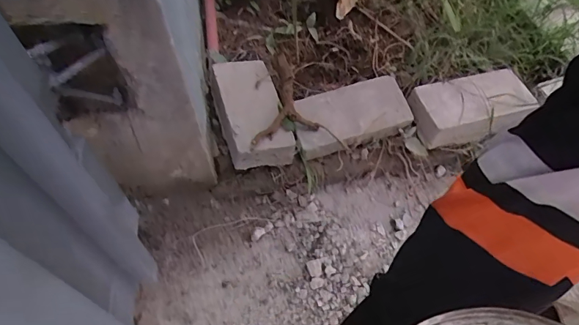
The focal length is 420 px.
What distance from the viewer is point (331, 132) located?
642 mm

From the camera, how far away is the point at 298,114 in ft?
2.05

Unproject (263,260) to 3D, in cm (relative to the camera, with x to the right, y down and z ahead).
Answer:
(-3.8, 14.4, 61.1)

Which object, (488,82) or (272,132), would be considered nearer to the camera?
(272,132)

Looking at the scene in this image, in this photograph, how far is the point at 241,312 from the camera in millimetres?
578

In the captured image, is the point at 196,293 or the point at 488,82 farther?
the point at 488,82

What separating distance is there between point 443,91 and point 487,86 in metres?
0.08

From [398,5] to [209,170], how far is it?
489mm

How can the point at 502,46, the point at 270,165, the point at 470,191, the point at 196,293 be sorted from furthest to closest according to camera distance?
the point at 502,46 > the point at 270,165 > the point at 196,293 > the point at 470,191

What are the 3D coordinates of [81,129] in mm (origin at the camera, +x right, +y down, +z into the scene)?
(-250, -39, 505)

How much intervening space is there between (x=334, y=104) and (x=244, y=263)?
0.28m

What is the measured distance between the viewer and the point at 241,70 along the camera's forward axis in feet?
2.26

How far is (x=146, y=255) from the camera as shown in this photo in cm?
49.8

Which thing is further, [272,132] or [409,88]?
[409,88]

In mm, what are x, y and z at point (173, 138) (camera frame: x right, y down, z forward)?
(-147, -30, 532)

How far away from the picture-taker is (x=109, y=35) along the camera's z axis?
0.39m

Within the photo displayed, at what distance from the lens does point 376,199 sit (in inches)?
26.42

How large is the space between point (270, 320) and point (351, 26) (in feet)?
1.70

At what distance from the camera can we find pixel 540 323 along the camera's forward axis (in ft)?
0.53

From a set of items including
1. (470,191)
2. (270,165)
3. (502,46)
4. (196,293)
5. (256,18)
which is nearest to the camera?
(470,191)

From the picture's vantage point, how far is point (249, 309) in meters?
0.58

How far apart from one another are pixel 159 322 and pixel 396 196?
398mm

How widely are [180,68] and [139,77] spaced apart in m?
0.04
